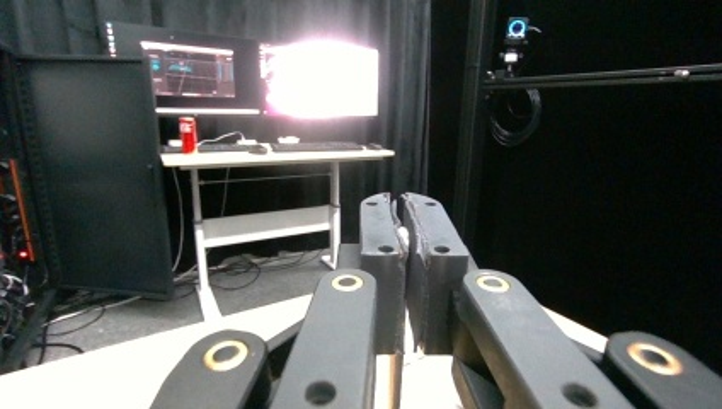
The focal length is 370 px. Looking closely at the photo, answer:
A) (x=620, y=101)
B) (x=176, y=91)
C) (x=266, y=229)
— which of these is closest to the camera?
(x=620, y=101)

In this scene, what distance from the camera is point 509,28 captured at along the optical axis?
1394 millimetres

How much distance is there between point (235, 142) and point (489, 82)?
1.224 metres

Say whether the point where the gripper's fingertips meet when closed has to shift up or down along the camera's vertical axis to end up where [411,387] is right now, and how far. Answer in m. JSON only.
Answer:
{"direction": "down", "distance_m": 0.203}

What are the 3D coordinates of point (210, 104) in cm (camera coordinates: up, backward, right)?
(46.0, -167.4, -69.0)

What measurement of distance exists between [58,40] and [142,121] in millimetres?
577

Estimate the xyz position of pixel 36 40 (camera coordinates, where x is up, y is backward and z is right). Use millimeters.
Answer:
(672, -1490, -1319)

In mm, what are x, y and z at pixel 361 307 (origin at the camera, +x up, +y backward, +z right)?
(-18, -65, 0)

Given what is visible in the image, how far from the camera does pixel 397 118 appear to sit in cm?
248.8

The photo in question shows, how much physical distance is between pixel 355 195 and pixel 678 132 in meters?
1.707

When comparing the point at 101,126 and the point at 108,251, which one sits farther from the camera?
the point at 108,251

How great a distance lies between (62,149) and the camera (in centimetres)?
148.9

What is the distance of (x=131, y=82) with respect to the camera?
4.478 ft

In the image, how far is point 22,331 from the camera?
132.3cm

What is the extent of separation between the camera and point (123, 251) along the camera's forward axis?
5.162 feet

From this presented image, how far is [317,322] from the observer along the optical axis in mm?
60

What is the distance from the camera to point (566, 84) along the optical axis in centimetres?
122.5

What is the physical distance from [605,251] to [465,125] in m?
0.698

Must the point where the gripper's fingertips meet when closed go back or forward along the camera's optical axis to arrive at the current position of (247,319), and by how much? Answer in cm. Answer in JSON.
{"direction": "forward", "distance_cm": 44.0}

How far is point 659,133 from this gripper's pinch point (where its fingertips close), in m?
1.294

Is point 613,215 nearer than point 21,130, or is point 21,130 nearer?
point 613,215

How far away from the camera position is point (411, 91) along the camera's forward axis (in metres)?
2.493

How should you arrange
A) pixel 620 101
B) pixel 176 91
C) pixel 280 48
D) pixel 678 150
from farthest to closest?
pixel 280 48, pixel 176 91, pixel 620 101, pixel 678 150

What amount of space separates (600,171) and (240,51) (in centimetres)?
154.8

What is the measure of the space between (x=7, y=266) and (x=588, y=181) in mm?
2183

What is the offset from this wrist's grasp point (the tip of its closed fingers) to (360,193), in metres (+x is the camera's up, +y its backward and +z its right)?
(0.091, -2.354, -0.023)

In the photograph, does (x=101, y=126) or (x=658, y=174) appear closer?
(x=658, y=174)
